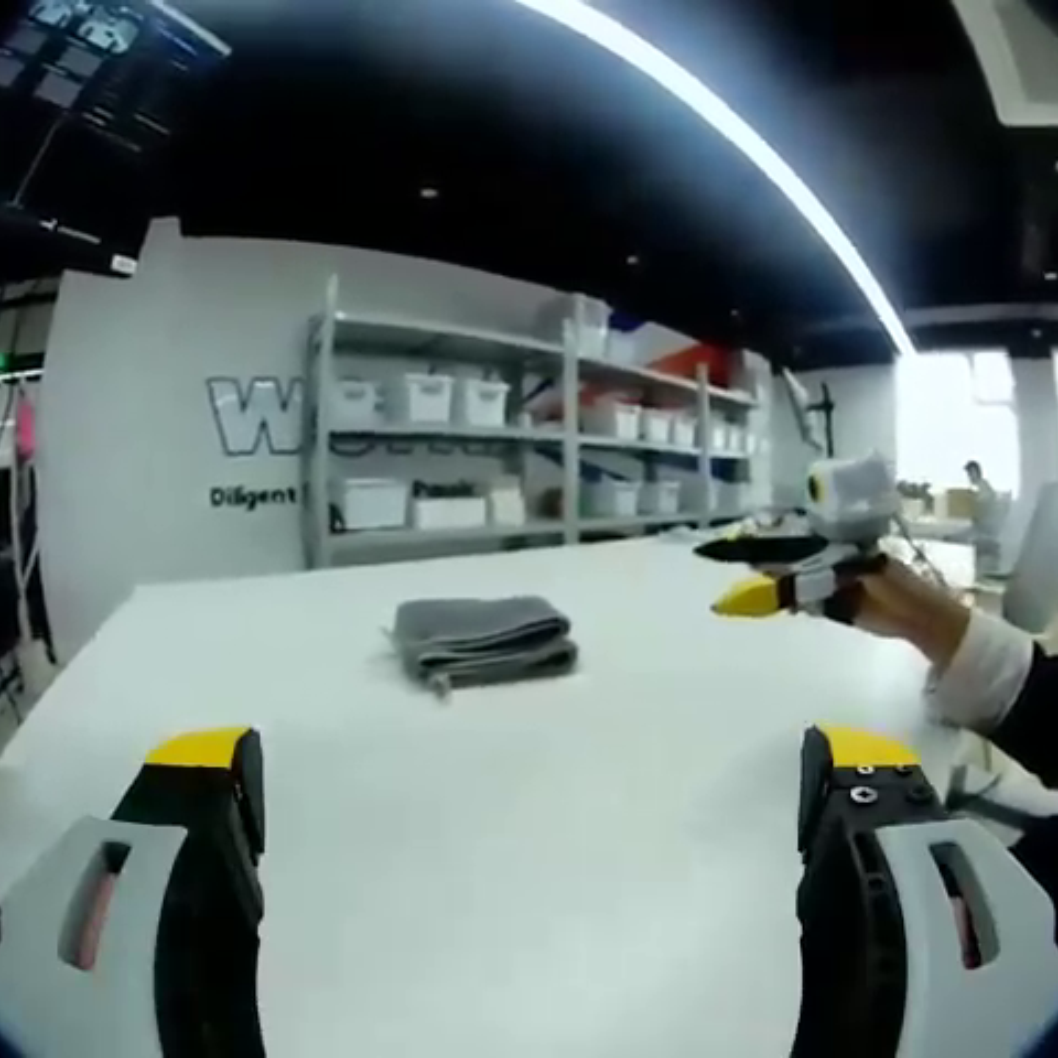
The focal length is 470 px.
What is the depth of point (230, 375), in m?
2.208
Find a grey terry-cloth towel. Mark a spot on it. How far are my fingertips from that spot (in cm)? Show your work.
Where the fingertips would meet: at (515, 707), depth ≈ 12.4 cm
Grey terry-cloth towel: at (455, 640), depth ≈ 45.8 cm
Ahead = object depth - fingertip depth = 45.8 - 12.4 = 33.4 cm
Right of the fingertips ≈ -6.7 cm
Down from the fingertips ≈ 6.4 cm
Distance = sqrt(ahead^2 + right^2 + down^2) = sqrt(33.4^2 + (-6.7)^2 + 6.4^2) = 34.7 cm
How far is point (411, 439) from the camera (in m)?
2.930
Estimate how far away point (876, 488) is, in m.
0.296
